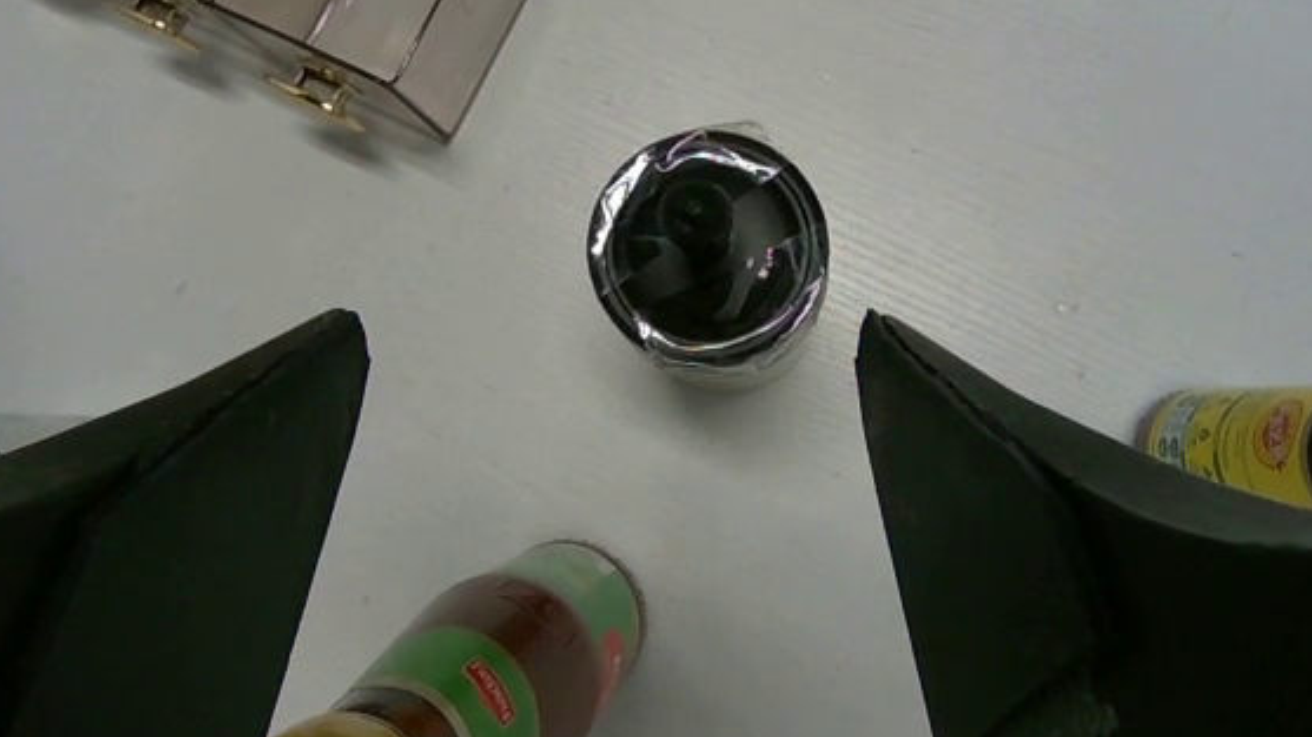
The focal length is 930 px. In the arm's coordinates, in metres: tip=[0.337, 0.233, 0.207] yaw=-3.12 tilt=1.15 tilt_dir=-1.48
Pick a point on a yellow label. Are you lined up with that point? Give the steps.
Yellow label: pixel (1242, 436)
Spot straight below the gripper: (708, 415)
Error right in the image ≈ 0.147 m
Error up in the image ≈ -0.010 m
Image right, in the arm's axes = (cos(yaw), sin(yaw)) = (cos(-3.12), sin(-3.12)) = (-1.000, -0.022)
Image up, in the arm's axes = (-sin(yaw), cos(yaw)) = (0.022, -1.000)
Move = error right × image right + error up × image up = 0.147 × (-1.000, -0.022) + (-0.010) × (0.022, -1.000) = (-0.147, 0.007) m
New position = tip + move = (0.337, 0.233) + (-0.147, 0.007) = (0.190, 0.240) m
Distance to move = √((-0.147)² + 0.007²) = 0.147 m
Lined up (within 0.02 m)? 0.147 ≥ 0.02, so no
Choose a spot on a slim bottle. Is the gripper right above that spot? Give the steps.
Slim bottle: pixel (498, 679)
Spot straight below the gripper: (708, 415)
Error right in the image ≈ -0.033 m
Error up in the image ≈ -0.064 m
Image right, in the arm's axes = (cos(yaw), sin(yaw)) = (cos(-3.12), sin(-3.12)) = (-1.000, -0.022)
Image up, in the arm's axes = (-sin(yaw), cos(yaw)) = (0.022, -1.000)
Move = error right × image right + error up × image up = -0.033 × (-1.000, -0.022) + (-0.064) × (0.022, -1.000) = (0.032, 0.065) m
New position = tip + move = (0.337, 0.233) + (0.032, 0.065) = (0.369, 0.298) m
Distance to move = √(0.032² + 0.065²) = 0.072 m
Lined up (within 0.02 m)? 0.072 ≥ 0.02, so no
